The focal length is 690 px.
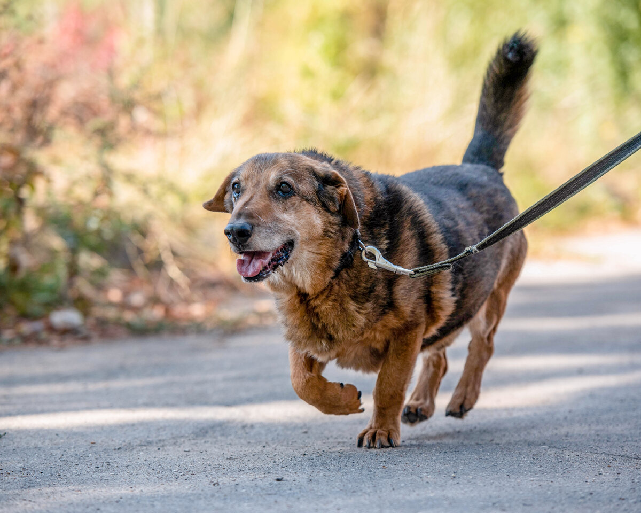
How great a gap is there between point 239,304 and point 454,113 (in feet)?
18.7

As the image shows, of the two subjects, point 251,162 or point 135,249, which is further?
point 135,249

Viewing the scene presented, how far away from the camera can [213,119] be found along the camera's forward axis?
995 centimetres

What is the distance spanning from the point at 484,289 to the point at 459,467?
1547 mm

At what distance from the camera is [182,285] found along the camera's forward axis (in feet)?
26.3

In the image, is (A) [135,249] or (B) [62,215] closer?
(B) [62,215]

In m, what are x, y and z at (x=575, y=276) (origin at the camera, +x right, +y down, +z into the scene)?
(3.62, 0.28, 9.87)

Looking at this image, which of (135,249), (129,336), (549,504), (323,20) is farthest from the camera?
(323,20)

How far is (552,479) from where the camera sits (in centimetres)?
273

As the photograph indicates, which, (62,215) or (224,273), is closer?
(62,215)

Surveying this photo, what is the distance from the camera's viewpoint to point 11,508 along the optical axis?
2.48 meters

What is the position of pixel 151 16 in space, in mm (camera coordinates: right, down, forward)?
(-2599, -3694, 10703)

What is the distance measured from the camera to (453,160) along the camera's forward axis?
11.6 meters

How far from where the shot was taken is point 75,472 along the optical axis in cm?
297

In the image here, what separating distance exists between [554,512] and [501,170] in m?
3.16

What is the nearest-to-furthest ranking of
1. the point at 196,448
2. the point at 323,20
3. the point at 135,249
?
the point at 196,448 → the point at 135,249 → the point at 323,20

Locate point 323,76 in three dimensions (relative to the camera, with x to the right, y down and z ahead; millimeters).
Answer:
(62, -3223, 12445)

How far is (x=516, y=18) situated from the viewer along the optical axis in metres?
14.3

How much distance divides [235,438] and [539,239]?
9.86 m

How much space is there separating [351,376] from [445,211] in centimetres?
184

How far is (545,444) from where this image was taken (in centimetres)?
337

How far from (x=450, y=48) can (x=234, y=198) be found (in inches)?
411

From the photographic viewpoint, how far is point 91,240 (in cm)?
751
